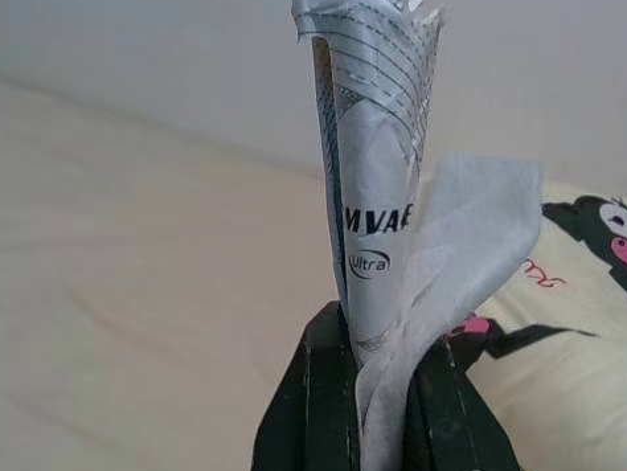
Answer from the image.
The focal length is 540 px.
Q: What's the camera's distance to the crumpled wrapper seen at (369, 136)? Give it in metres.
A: approx. 0.069 m
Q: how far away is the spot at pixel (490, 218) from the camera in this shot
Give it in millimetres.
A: approx. 95 mm
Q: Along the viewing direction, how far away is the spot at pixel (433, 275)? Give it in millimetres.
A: approx. 86 mm
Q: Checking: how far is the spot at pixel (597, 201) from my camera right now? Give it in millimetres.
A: approx. 777 mm
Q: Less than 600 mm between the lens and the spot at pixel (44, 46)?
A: no
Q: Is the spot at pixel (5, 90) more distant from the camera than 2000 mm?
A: no
